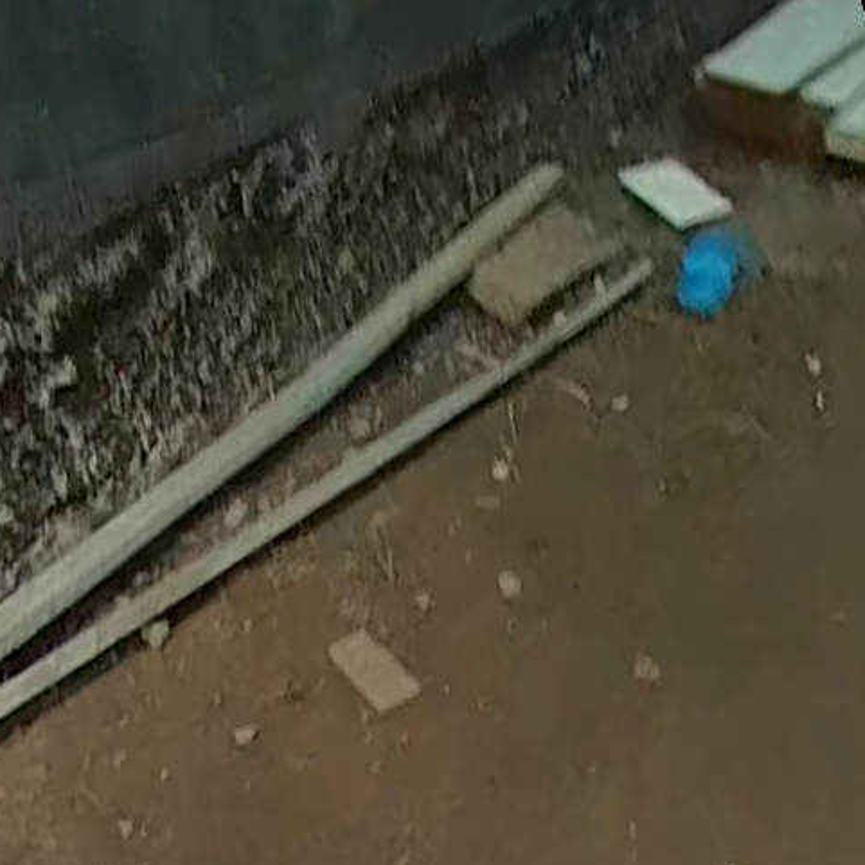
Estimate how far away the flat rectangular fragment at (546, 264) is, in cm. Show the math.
Endpoints: (478, 306), (593, 223)
Actual size ≈ 15.8 cm
Size in the image = √((593 − 478)² + (306 − 223)²) = 142 px
Focal length ≈ 1050 px
Distance = focal length × actual size ÷ size in the image = 1050 × 15.8 ÷ 142 = 116.8 cm
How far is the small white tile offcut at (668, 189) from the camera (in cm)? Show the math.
Endpoints: (617, 173), (733, 209)
Actual size ≈ 14.8 cm
Size in the image = √((733 − 617)² + (209 − 173)²) = 121 px
Distance = focal length × actual size ÷ size in the image = 1050 × 14.8 ÷ 121 = 128.4 cm
